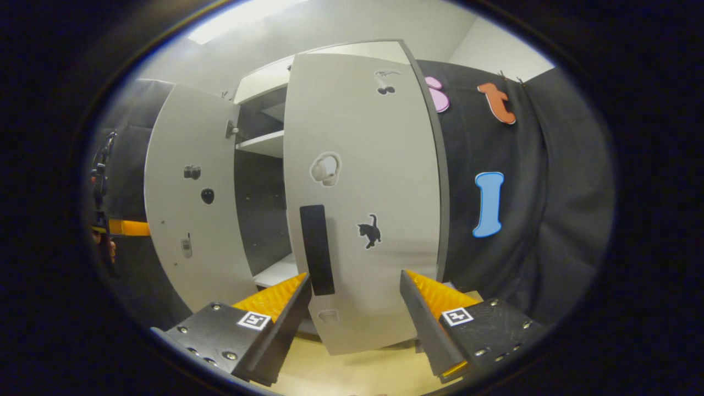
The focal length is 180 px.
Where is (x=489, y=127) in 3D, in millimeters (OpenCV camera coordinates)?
(562, -348, 506)

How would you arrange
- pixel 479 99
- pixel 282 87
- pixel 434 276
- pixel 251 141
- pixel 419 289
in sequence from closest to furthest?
pixel 419 289 < pixel 434 276 < pixel 282 87 < pixel 251 141 < pixel 479 99

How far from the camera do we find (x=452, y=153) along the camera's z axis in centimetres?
57.0

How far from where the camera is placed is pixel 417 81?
26.3 cm

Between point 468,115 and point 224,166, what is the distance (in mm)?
875

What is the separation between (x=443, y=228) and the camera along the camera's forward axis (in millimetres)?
290

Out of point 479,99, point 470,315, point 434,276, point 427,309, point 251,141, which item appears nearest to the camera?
point 470,315

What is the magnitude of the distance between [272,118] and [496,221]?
101.4 centimetres

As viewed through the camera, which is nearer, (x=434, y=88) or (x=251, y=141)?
(x=251, y=141)

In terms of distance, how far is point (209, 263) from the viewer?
11.35 inches

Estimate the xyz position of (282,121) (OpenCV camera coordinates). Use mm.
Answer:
(-287, -371, 611)

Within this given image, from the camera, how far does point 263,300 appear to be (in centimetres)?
9.1

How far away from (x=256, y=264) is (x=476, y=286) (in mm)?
950

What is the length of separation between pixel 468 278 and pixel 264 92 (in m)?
1.110

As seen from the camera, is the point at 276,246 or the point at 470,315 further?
the point at 276,246

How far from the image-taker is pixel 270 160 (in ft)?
1.959

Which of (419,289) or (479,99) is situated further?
(479,99)

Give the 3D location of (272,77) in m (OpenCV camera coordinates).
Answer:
(-0.226, -0.395, 0.341)

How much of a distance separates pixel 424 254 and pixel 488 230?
512 mm

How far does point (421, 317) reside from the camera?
0.084m

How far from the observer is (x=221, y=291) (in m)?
0.296

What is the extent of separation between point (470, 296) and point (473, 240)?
0.357 metres

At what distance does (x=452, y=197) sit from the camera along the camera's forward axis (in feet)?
1.947
